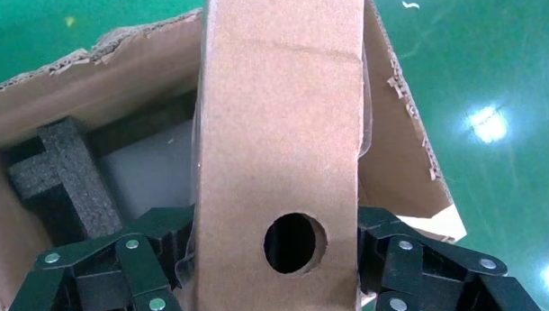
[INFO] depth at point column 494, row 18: 64.5 centimeters
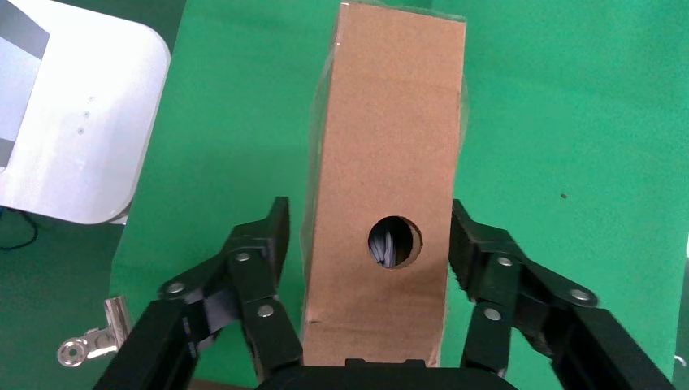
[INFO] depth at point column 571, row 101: 37.5 centimeters
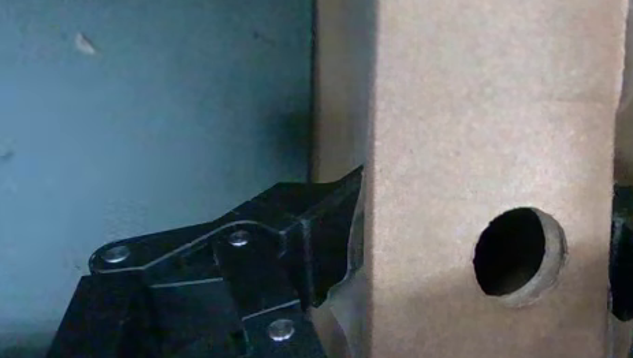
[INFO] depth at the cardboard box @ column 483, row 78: 11.0 centimeters
